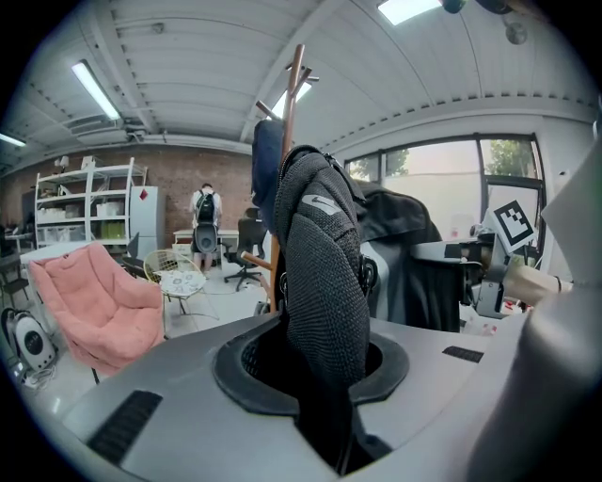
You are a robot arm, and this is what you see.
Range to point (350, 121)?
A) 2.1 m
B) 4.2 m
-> A
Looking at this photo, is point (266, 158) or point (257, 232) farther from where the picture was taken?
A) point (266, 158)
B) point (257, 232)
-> B
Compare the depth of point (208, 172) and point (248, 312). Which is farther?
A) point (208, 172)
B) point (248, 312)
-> A
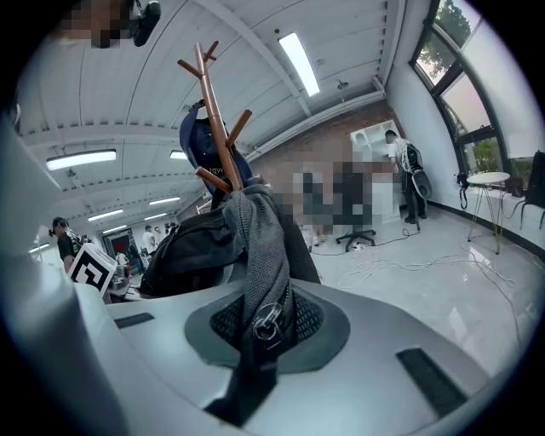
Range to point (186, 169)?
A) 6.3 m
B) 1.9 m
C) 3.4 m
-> C
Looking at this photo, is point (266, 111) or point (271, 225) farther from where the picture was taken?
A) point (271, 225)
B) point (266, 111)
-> B
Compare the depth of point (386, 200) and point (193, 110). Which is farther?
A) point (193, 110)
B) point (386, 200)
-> B
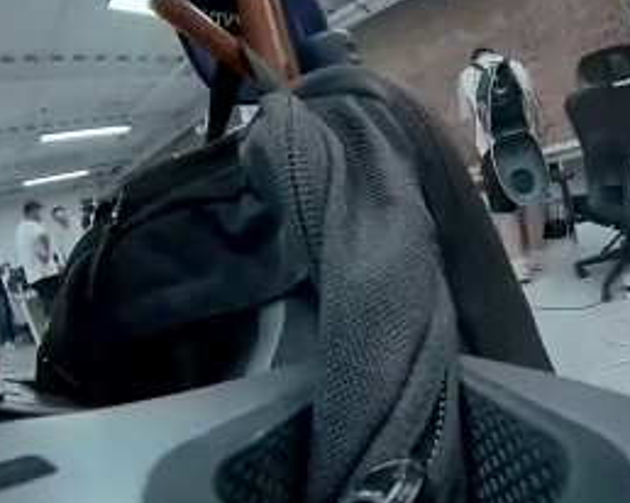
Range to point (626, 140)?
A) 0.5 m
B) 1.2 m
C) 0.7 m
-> B
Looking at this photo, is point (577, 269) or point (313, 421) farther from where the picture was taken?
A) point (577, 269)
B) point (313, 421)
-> A
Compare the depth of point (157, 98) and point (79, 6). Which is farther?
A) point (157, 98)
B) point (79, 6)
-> A
